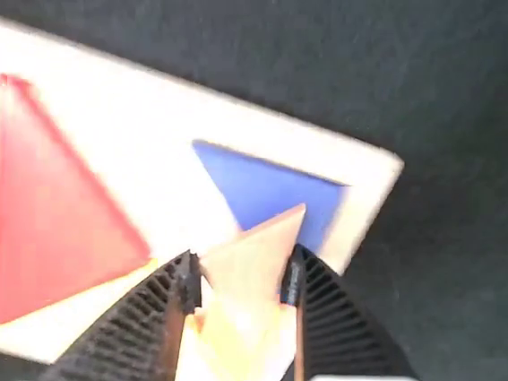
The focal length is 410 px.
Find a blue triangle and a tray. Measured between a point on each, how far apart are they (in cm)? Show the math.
Blue triangle: pixel (268, 184), depth ≈ 12.3 cm
Tray: pixel (129, 116), depth ≈ 11.9 cm
Gap across the image ≈ 4.5 cm
Depth gap = 12.3 - 11.9 = 0.4 cm
Total distance = √(gap across the image² + depth gap²) = √(4.5² + 0.4²) = 4.5 cm
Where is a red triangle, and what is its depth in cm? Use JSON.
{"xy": [48, 215], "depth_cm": 13.2}
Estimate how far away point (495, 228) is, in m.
0.13
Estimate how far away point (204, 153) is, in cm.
12.1
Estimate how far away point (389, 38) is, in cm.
11.0
